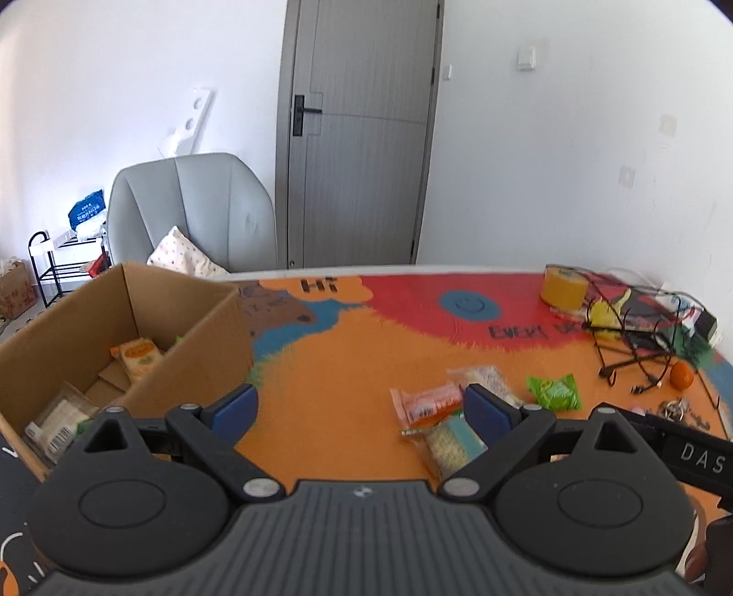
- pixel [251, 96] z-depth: 147.5 cm
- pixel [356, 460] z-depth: 24.6 cm
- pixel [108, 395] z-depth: 25.0 cm
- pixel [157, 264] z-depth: 71.8 cm
